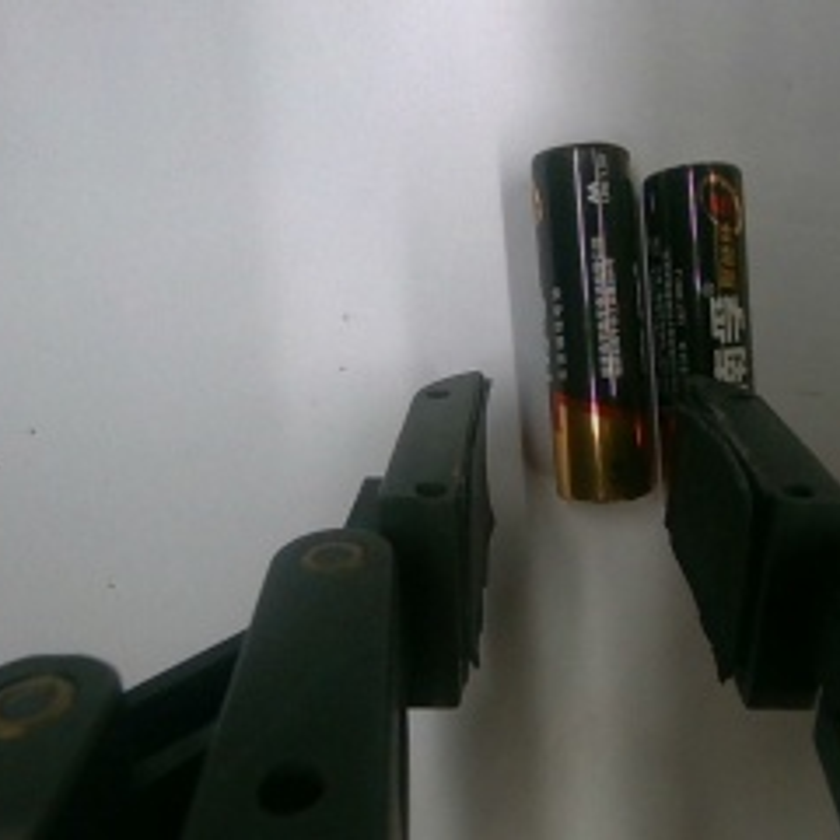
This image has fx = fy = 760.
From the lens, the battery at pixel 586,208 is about 4 inches away.
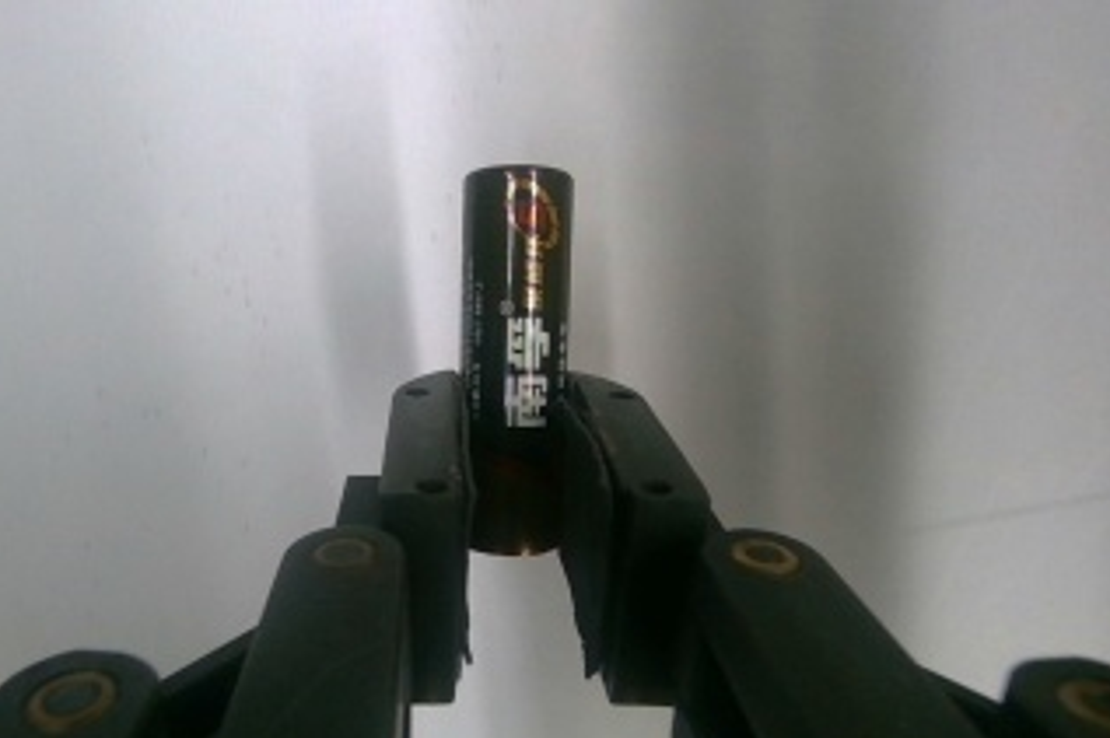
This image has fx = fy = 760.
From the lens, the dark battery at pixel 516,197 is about 3 inches away.
